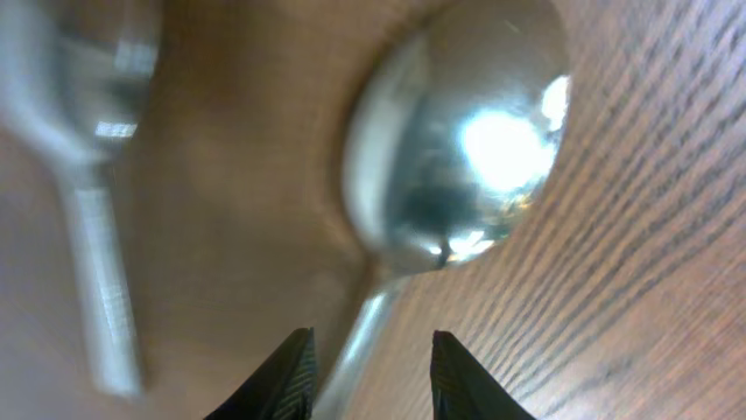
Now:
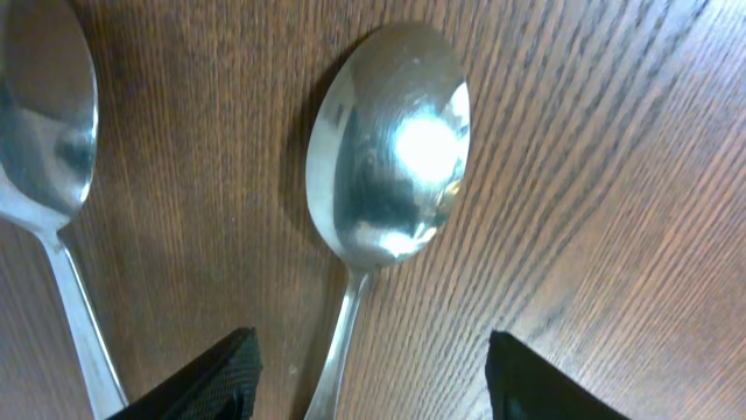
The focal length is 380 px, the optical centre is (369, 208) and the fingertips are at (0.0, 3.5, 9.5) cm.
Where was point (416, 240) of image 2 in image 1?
[468, 250]
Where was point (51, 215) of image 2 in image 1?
[85, 149]
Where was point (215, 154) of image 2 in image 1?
[263, 113]
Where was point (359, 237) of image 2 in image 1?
[404, 234]
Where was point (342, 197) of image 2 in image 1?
[391, 185]
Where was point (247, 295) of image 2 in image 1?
[271, 274]
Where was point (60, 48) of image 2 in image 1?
out of view
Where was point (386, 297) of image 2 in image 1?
[422, 307]
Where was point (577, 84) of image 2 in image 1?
[717, 87]
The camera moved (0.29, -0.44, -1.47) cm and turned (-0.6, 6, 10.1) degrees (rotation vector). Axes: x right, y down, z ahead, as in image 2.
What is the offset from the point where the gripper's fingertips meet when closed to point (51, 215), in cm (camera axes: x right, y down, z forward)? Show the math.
In image 1: (85, 149)
Lens distortion: small
With the camera's turn undone = (85, 149) rotated by (0.6, -6, -10.1) degrees = (10, 199)
Shift in x = 10 - 51 = -41 px
Pixels from centre = 10 - 369 = -359 px
Depth = (focal length * move right - pixels from centre * move ahead) / shift = (380 * 0.29 - (-359) * (-1.47)) / (-41) = (110.2 - 527.73) / (-41) = -417.53 / (-41) = 10.2 cm
Right of the camera ≈ -8.7 cm
Down from the camera ≈ 0.2 cm
Offset = (right, down, depth) - fingertips = (-8.7, 0.2, 10.2) - (0.0, 3.5, 9.5) = (-8.7, -3.3, 0.7) cm
Is that point where the fingertips would close? no
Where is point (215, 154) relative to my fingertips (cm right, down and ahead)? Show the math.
In image 1: (263, 113)
Lens distortion: small
With the camera's turn undone = (263, 113) rotated by (0.6, -6, -10.1) degrees = (202, 130)
Shift in y = 130 - 154 = -24 px
Pixels from centre = 130 - 208 = -78 px
Depth = (focal length * move down - pixels from centre * move ahead) / shift = (380 * (-0.44) - (-78) * (-1.47)) / (-24) = (-167.2 - 114.66) / (-24) = -281.86 / (-24) = 11.7 cm
Right of the camera = (x - centre x) * depth / focal length = (215 - 369) * 11.7 / 380 = -4.7 cm
Down from the camera = (y - centre y) * depth / focal length = (154 - 208) * 11.7 / 380 = -1.7 cm
Offset = (right, down, depth) - fingertips = (-4.7, -1.7, 11.7) - (0.0, 3.5, 9.5) = (-4.7, -5.2, 2.2) cm
Is that point where the fingertips would close? no
